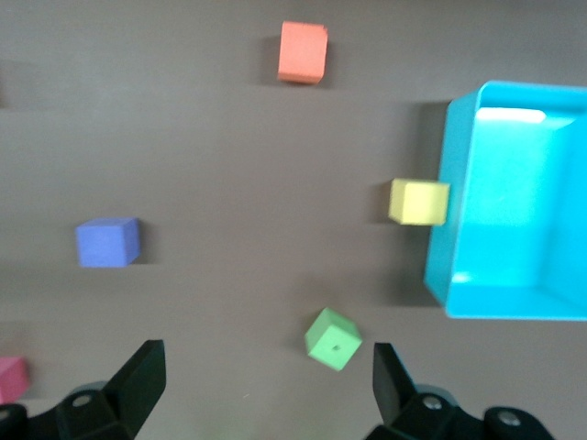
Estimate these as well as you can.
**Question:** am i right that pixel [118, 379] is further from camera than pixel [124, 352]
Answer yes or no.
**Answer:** No

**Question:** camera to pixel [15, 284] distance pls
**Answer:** 55.9cm

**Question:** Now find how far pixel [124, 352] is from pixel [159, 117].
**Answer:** 39.2cm

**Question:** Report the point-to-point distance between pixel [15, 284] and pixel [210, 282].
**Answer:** 30.8cm

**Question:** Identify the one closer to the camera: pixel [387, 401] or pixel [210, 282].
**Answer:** Pixel [387, 401]

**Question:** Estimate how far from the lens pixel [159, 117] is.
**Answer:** 52.1cm

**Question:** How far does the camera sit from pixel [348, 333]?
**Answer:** 55.4cm

